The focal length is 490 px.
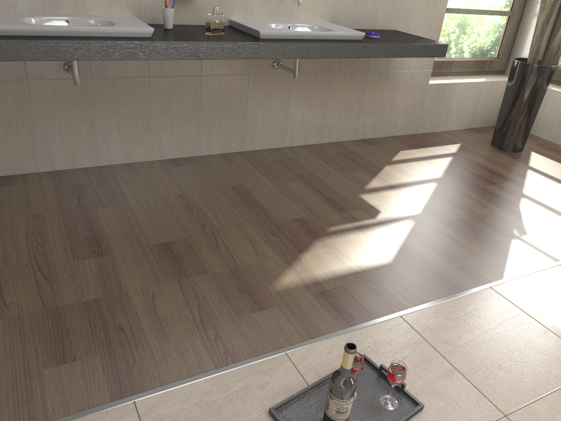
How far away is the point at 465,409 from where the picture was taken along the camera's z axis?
149 centimetres

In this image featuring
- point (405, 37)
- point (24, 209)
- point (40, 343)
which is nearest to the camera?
point (40, 343)

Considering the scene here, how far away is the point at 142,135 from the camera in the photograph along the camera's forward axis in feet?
9.27

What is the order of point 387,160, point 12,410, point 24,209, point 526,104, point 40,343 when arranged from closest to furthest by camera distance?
point 12,410 → point 40,343 → point 24,209 → point 387,160 → point 526,104

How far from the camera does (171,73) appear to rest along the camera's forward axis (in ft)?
8.99

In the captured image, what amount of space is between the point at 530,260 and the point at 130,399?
1883 millimetres

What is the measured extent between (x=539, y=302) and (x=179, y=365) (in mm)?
1474

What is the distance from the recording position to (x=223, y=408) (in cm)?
141

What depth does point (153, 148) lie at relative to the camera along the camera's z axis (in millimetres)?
2898

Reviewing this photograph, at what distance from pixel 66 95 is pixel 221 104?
875 millimetres

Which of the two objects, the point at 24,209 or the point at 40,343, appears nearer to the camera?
the point at 40,343

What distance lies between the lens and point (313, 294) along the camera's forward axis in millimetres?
1924

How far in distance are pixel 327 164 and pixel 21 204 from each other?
5.79 feet

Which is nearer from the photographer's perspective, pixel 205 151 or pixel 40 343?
pixel 40 343

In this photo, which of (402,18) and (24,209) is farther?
(402,18)

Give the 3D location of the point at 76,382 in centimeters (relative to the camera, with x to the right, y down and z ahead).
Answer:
(-61, 51, 144)

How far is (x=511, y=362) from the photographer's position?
5.53ft

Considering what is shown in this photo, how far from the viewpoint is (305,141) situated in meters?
3.40

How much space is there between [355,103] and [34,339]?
102 inches

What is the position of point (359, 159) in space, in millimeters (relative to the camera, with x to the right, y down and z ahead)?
(529, -345, 3270)

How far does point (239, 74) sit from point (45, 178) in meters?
1.25

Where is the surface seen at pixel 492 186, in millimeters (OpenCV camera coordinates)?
(1339, -154, 3071)

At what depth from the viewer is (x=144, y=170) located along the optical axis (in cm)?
280
